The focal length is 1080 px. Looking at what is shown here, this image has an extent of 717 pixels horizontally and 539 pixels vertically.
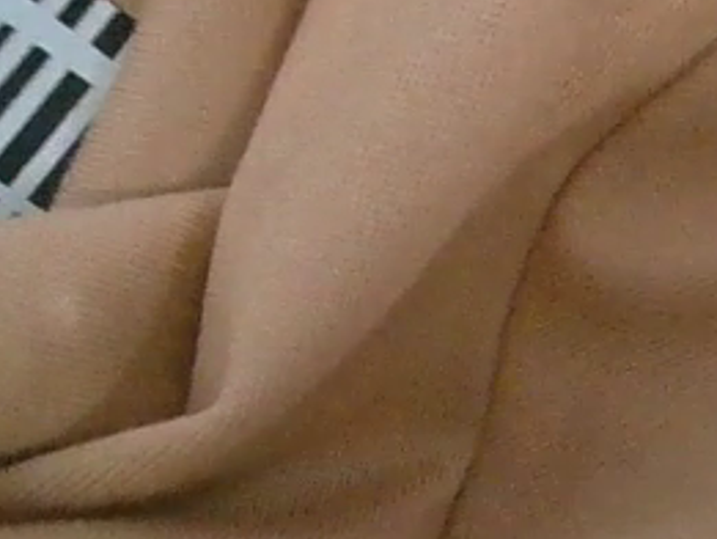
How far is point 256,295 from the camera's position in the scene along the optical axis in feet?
0.238

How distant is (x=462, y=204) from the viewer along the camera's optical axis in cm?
7.3

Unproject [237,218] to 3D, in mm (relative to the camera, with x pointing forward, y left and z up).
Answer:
(76, 8, 4)

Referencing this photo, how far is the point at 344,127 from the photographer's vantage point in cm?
7.2

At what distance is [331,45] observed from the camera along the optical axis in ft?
0.245

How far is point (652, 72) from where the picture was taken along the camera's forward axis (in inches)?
2.85

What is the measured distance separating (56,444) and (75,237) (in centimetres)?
1.4

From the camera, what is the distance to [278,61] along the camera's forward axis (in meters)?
0.079

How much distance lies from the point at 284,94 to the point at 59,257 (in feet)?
0.062

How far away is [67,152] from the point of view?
0.085m

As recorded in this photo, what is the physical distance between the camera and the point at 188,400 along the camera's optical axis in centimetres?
7.9

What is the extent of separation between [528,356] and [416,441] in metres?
0.011

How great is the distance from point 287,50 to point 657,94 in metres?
0.027

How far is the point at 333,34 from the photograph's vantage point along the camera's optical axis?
0.075 meters

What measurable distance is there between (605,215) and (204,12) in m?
0.032

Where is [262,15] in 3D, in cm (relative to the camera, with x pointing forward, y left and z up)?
(7.7, 0.7, 1.8)

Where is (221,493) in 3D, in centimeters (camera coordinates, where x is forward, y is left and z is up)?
(7.7, 1.0, -1.6)
